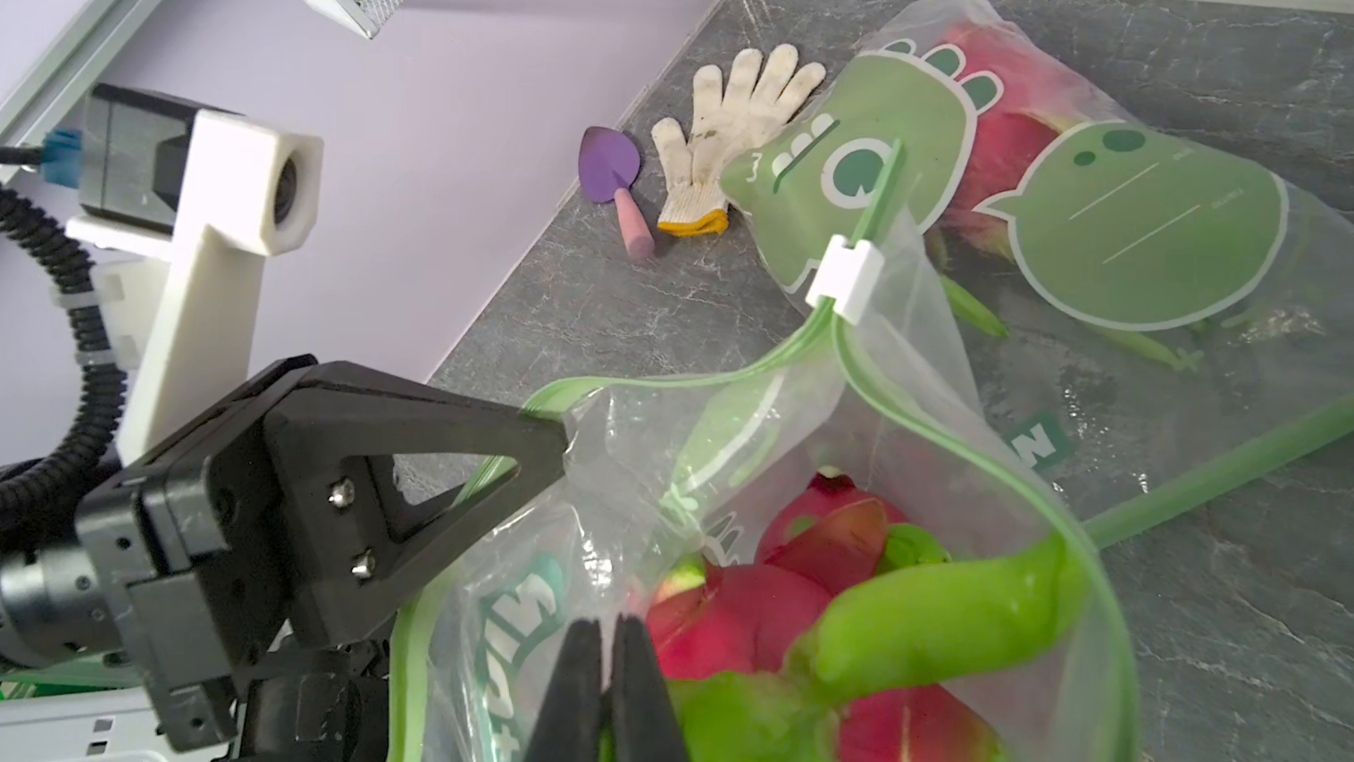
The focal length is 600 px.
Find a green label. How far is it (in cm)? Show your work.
Location: (1143, 218)
Opposite edges: (1099, 324), (1157, 132)
Size in the image = sqrt((1157 - 1099)**2 + (324 - 132)**2) = 201 px
Physical size ~ 10.0 cm
Distance = focal length * physical size / size in the image = 600 * 10.0 / 201 = 29.9 cm
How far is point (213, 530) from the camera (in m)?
0.13
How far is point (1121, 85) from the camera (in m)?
0.41
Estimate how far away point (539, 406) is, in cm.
18.6
